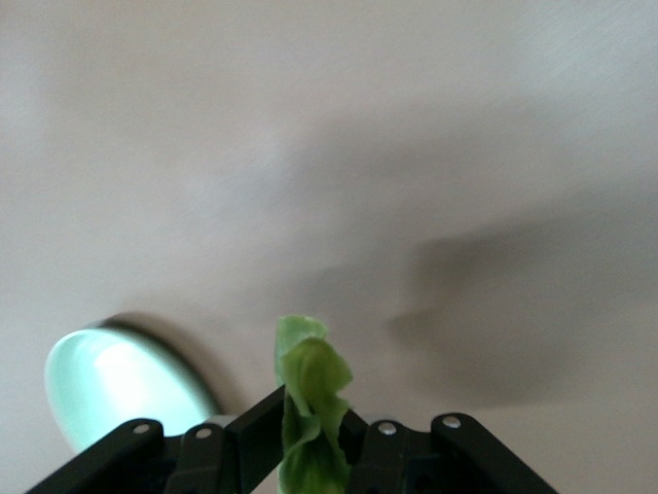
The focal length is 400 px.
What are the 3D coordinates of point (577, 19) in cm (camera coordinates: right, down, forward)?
(10.4, -9.7, 16.6)

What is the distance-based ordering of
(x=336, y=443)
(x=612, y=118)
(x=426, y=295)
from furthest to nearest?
(x=426, y=295), (x=612, y=118), (x=336, y=443)

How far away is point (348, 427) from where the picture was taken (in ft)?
0.38

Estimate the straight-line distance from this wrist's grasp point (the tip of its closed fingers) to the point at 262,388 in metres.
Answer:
0.13

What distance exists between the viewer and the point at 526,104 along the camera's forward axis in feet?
0.59

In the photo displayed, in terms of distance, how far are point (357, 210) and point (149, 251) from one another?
16.0 cm

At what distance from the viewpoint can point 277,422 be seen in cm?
12.6

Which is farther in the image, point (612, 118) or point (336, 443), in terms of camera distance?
point (612, 118)

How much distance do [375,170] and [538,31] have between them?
0.09 m

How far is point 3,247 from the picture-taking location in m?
0.35

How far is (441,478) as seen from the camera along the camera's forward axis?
9.5 centimetres

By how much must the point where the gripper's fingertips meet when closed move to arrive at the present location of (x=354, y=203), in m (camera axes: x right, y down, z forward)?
(0.023, -0.084, 0.054)

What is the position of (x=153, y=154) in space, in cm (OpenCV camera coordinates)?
(-11.5, -6.1, 25.7)

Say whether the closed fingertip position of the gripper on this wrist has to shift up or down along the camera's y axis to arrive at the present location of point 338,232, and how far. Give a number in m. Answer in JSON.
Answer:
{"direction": "up", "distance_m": 0.069}

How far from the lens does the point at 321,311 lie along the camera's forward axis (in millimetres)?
247

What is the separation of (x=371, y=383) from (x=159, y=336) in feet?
0.56

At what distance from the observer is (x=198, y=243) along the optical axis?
26.4cm

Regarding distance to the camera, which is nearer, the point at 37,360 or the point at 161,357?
the point at 161,357

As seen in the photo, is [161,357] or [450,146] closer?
[450,146]

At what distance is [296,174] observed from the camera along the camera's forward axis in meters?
0.23

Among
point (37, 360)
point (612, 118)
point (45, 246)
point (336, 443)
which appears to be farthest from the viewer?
point (37, 360)

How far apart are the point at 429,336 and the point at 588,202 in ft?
0.34

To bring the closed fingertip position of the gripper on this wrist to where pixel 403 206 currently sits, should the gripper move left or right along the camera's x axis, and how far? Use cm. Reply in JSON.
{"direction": "right", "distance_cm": 4.8}

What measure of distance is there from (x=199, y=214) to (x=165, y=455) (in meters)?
0.18

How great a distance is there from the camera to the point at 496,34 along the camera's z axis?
0.583 feet

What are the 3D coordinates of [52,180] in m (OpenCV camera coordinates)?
(-0.210, -0.051, 0.297)

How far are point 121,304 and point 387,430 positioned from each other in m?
0.27
